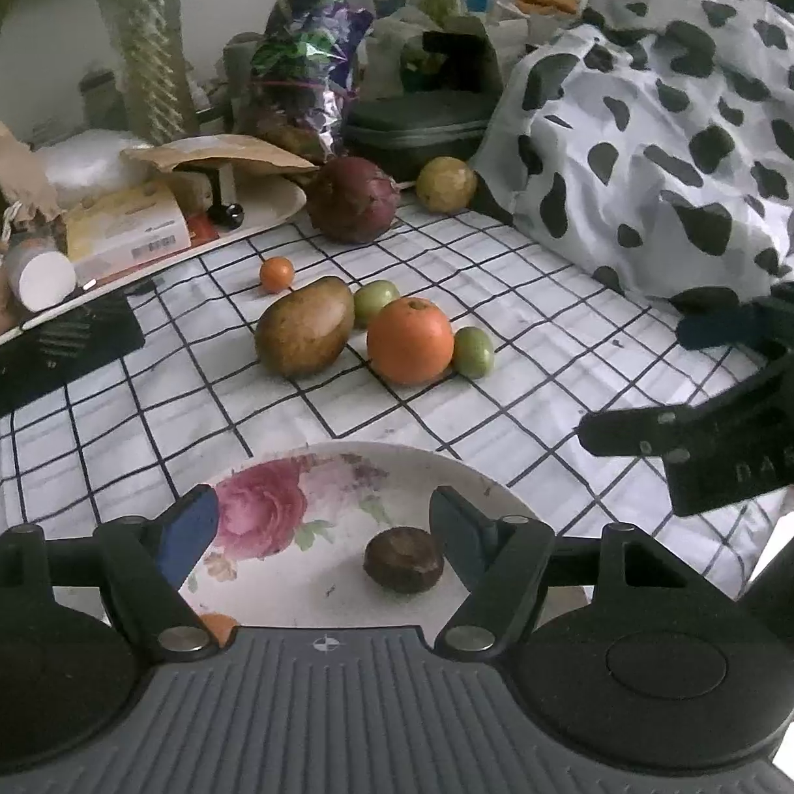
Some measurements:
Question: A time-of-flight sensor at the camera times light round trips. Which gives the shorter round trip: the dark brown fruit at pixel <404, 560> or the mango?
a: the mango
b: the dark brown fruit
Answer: b

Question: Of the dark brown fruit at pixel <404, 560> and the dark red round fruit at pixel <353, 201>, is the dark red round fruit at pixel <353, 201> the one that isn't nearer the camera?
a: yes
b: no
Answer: a

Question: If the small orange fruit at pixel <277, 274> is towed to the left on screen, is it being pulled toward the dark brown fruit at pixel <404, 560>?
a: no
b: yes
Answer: a

